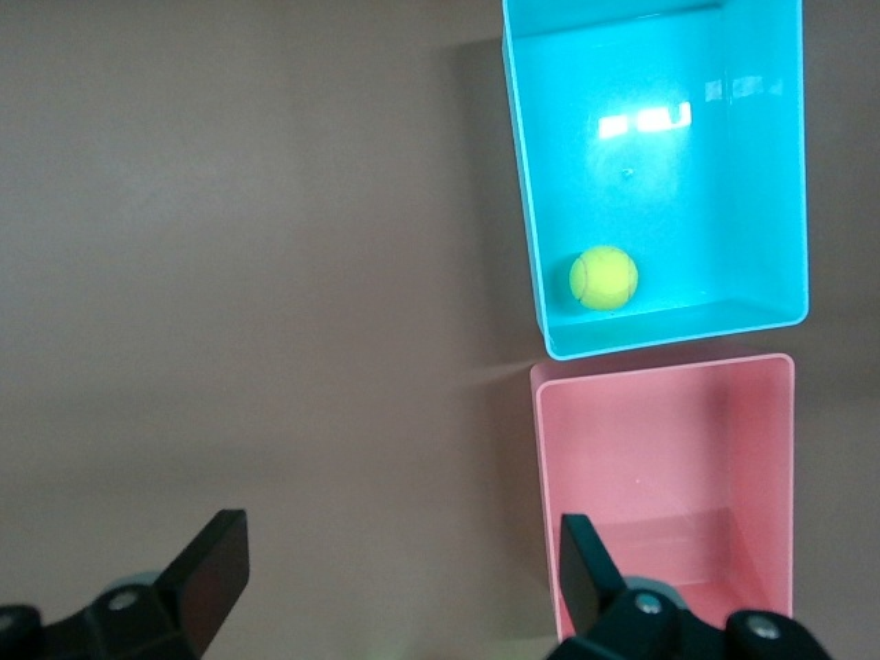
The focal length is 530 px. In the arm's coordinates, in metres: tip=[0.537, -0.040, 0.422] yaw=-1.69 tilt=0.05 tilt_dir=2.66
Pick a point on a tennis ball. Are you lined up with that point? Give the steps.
Tennis ball: at (602, 278)
Spot straight below the gripper: (436, 323)
Gap right in the picture ≈ 0.167 m
Gap up in the picture ≈ 0.051 m
Picture right, in the arm's axes = (cos(yaw), sin(yaw)) = (cos(-1.69), sin(-1.69)) = (-0.119, -0.993)
Picture up, in the arm's axes = (-sin(yaw), cos(yaw)) = (0.993, -0.119)
Move = gap right * picture right + gap up * picture up = 0.167 * (-0.119, -0.993) + 0.051 * (0.993, -0.119) = (0.031, -0.172) m
New position = tip + move = (0.537, -0.040) + (0.031, -0.172) = (0.568, -0.212) m
Length of the move = sqrt(0.031^2 + (-0.172)^2) = 0.175 m
Lined up (within 0.02 m)? 0.175 >= 0.02, so no
